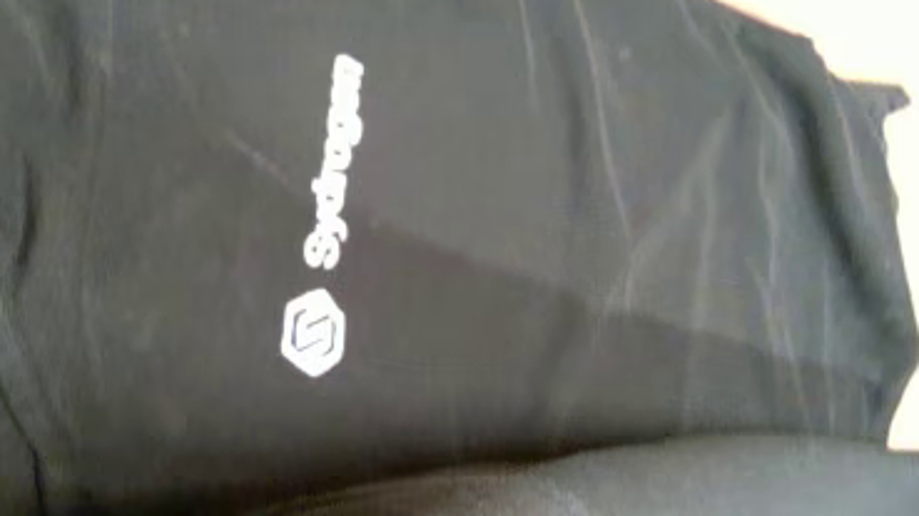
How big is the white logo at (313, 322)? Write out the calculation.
Physical size: about 2.6 cm
Opposite edges: (313, 290), (313, 375)
Size in the image = 375 - 290 = 85 px
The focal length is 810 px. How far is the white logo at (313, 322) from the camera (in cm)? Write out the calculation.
Distance = focal length * physical size / size in the image = 810 * 2.6 / 85 = 24.8 cm
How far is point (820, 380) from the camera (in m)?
0.447
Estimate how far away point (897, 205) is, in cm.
46.9
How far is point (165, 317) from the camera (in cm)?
21.8
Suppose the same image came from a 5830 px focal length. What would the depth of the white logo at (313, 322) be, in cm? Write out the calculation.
Distance = focal length * physical size / size in the image = 5830 * 2.6 / 85 = 178.3 cm
